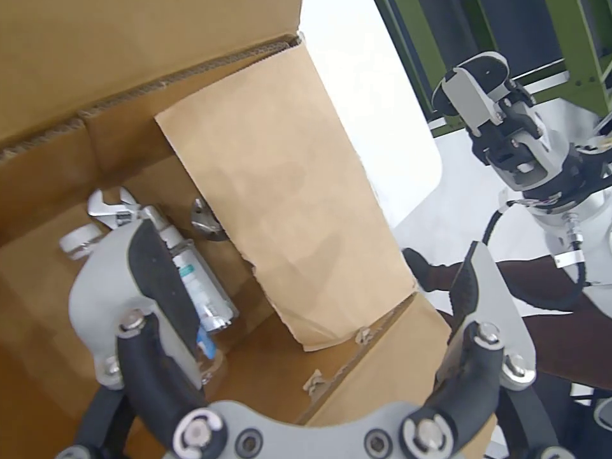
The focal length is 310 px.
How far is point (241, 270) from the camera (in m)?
0.338
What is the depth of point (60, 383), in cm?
24.8
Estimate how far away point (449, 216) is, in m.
1.584
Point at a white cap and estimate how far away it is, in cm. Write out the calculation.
Position in the image: (86, 234)
Edge pixels: (66, 253), (95, 224)
Size in pixels = √((95 − 66)² + (253 − 224)²) = 41 px
Real size ≈ 3.3 cm
Distance from the camera = focal length × real size / size in pixels = 310 × 3.3 / 41 = 25.0 cm
